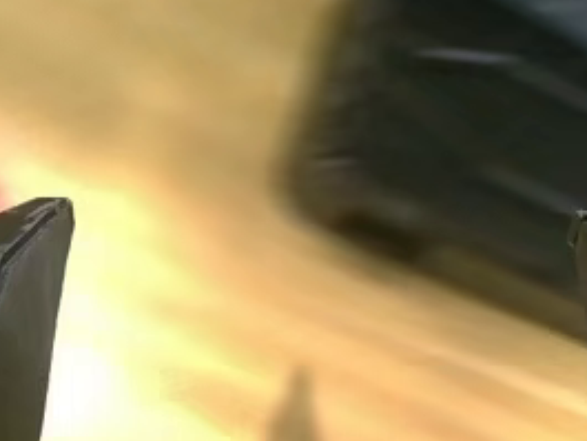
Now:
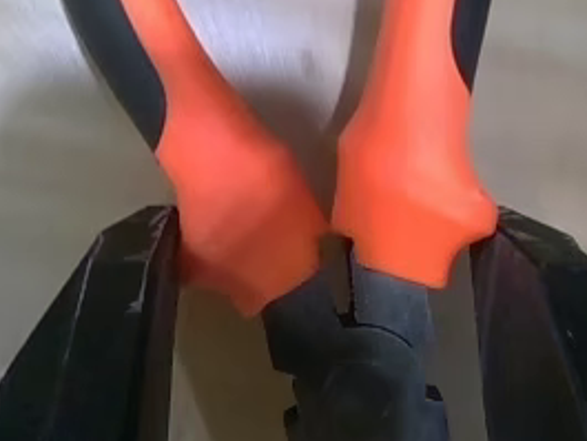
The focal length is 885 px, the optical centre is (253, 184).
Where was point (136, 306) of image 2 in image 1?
on the gripper
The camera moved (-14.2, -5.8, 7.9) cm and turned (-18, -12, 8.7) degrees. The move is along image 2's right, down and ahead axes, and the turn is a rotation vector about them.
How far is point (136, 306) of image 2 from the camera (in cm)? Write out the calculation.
In image 1: it moves with the camera, so can't triangulate
Depth by eye ≈ 9.6 cm
